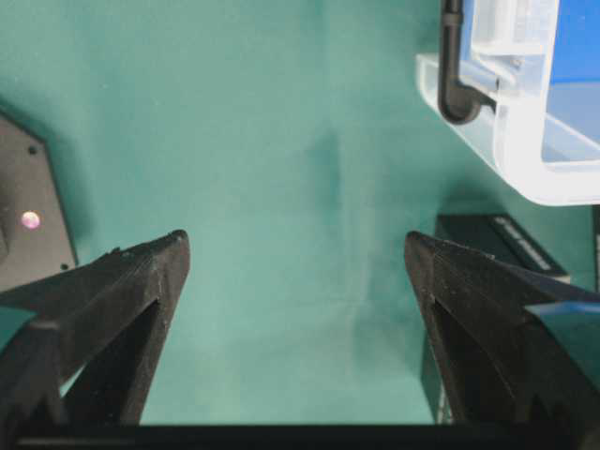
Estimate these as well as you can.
**If you measured straight from point (227, 267) to point (251, 250) with a ruler, what would you get?**
0.021 m

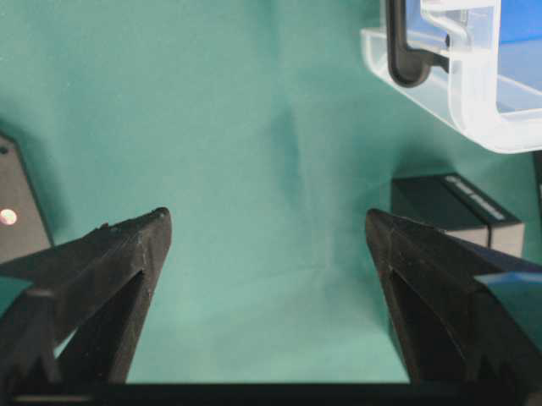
**If you measured straight from point (130, 23) to point (503, 25) with a ruler, what would you get?**
0.244 m

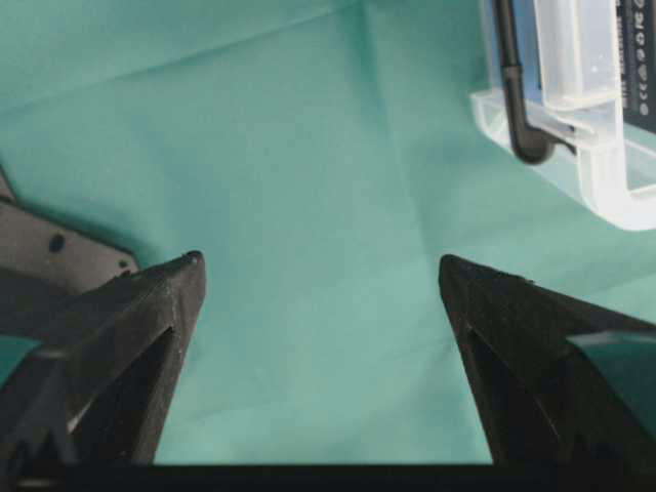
**If you measured straight from point (599, 448) to point (322, 318) with a ruler, what would you get?**
0.365 m

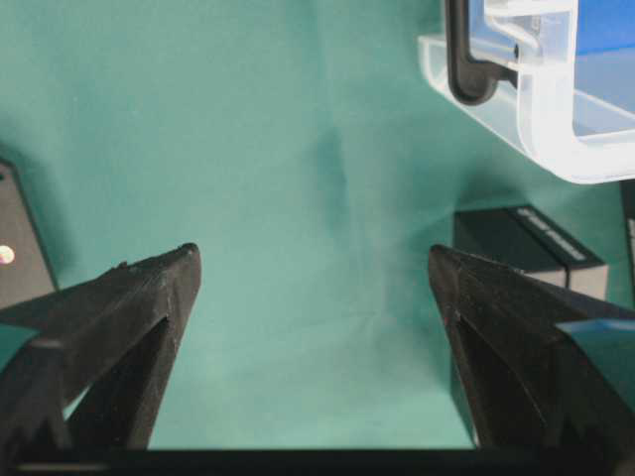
**If you measured straight from point (190, 359) to point (425, 400) with a ruler, what would you get?**
0.169 m

